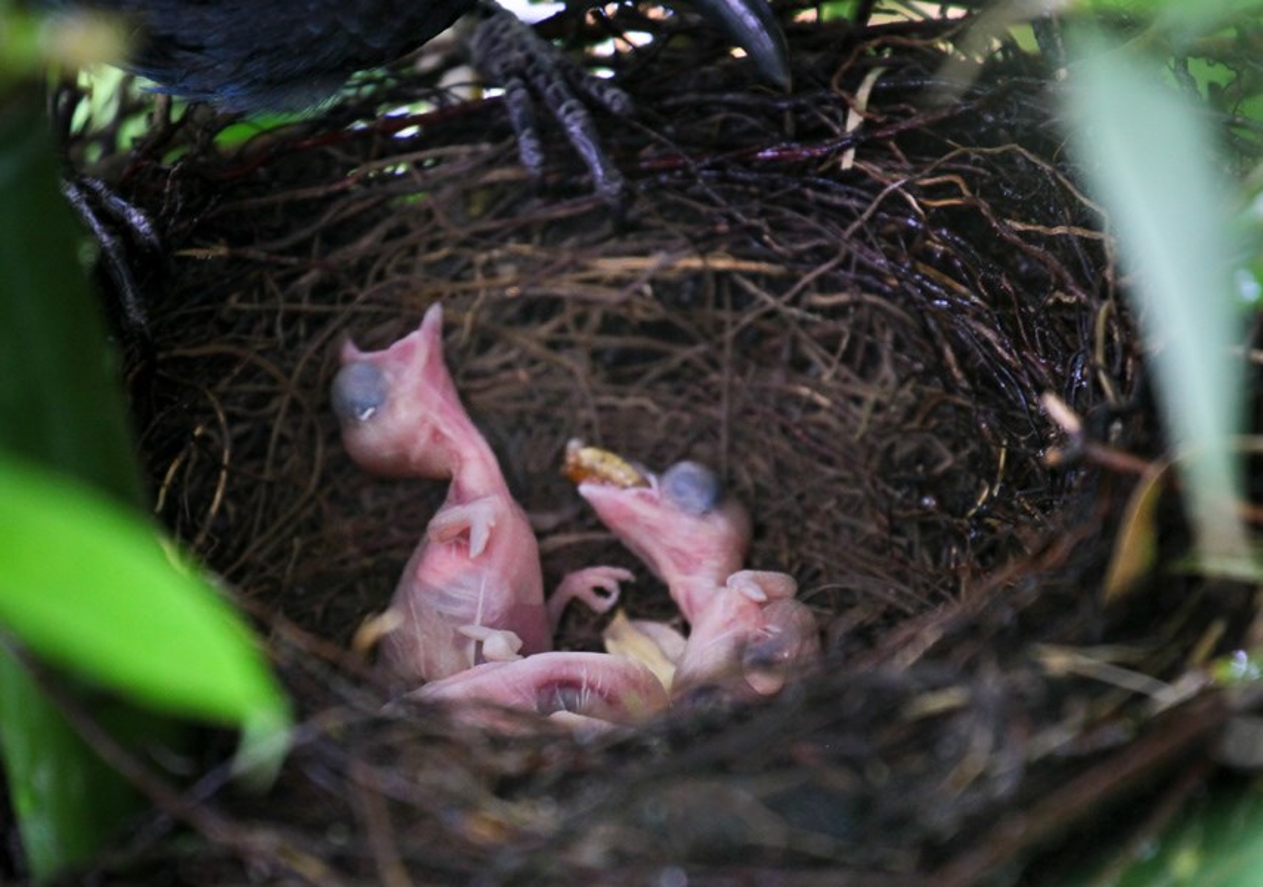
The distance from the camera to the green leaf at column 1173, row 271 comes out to 8.2 inches.
